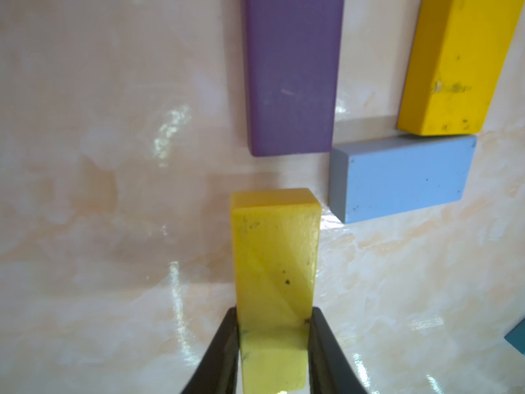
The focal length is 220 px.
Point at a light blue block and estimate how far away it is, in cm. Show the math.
Location: (407, 173)
Opposite edges: (329, 186), (470, 165)
Span in the image = √((470 − 329)² + (186 − 165)²) = 143 px
Actual span ≈ 6.2 cm
Distance from the camera = focal length × actual span ÷ span in the image = 220 × 6.2 ÷ 143 = 9.5 cm
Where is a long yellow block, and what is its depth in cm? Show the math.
Location: (464, 32)
Opposite edges: (411, 54), (499, 73)
Span in the image = √((499 − 411)² + (73 − 54)²) = 90 px
Actual span ≈ 3.3 cm
Distance from the camera = focal length × actual span ÷ span in the image = 220 × 3.3 ÷ 90 = 8.1 cm
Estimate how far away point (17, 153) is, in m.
0.071
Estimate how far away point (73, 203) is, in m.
0.080
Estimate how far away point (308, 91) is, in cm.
6.9
